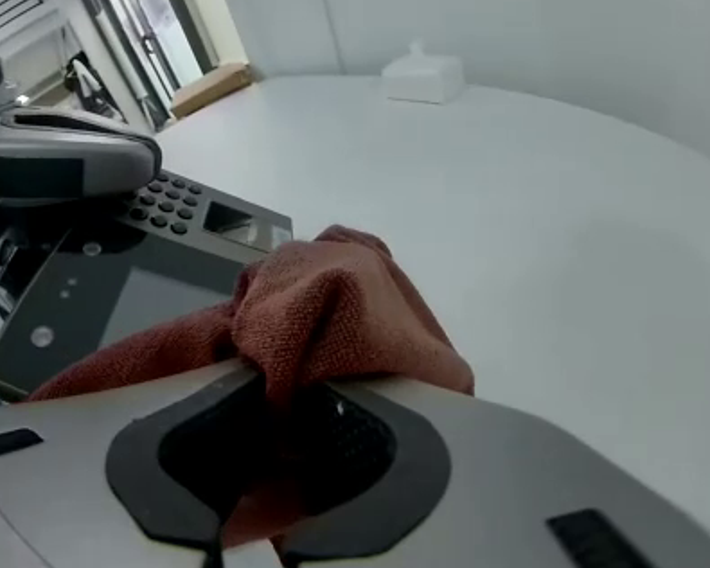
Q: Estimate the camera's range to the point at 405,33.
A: The point at 405,33 has a depth from the camera of 41.5cm.
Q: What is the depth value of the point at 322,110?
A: Along the camera's viewing axis, the point at 322,110 is 40.2cm out.
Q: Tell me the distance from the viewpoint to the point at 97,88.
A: The point at 97,88 lies at roughly 166.0cm from the camera.
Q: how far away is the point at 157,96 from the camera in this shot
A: From the viewpoint of this photo, the point at 157,96 is 180.8cm away.
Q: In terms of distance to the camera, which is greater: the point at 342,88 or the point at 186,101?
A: Checking the point at 342,88 against the point at 186,101, the farther from the camera turns out to be the point at 186,101.
